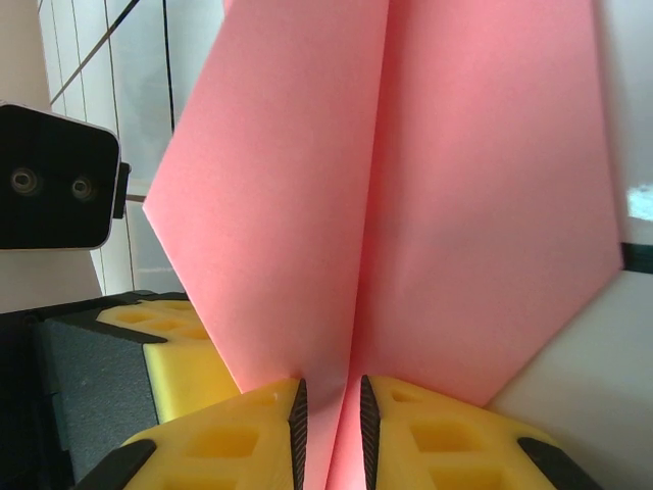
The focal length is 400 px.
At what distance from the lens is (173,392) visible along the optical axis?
0.089 metres

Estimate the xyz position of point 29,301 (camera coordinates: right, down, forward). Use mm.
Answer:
(-97, 17, 131)

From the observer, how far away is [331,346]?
9.9 centimetres

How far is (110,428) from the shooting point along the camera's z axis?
9.5cm

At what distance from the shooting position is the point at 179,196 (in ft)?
0.306

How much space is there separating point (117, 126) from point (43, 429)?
20.3cm

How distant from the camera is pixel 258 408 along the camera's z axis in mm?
74

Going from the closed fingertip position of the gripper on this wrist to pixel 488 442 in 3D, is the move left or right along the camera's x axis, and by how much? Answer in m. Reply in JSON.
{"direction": "right", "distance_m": 0.024}

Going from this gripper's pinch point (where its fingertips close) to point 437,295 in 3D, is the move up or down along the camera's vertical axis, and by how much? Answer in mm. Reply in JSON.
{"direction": "up", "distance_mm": 25}

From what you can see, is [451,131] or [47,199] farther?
[47,199]

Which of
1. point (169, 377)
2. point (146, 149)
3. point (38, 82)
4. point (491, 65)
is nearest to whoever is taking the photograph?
point (491, 65)

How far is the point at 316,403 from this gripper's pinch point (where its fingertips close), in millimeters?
10

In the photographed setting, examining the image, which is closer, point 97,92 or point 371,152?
point 371,152

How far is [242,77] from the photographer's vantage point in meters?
0.090

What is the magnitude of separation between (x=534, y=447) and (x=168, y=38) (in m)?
0.193

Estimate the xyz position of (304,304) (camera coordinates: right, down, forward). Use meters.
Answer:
(-0.005, 0.013, 0.095)

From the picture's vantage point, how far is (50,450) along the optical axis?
11.0 centimetres

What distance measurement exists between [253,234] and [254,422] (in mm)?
41

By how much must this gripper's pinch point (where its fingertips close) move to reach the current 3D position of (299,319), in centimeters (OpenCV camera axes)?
(-0.8, -1.8, 0.2)

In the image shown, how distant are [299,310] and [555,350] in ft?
0.174

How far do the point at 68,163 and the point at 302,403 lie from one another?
107mm

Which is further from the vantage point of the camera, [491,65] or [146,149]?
[146,149]

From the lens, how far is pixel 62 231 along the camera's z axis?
13.0 cm

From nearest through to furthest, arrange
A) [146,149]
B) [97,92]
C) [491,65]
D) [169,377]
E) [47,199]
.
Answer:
1. [491,65]
2. [169,377]
3. [47,199]
4. [146,149]
5. [97,92]

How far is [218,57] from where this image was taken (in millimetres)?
91

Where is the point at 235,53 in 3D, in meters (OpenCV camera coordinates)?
(-0.020, -0.044, 0.090)

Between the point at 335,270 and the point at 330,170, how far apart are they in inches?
0.90
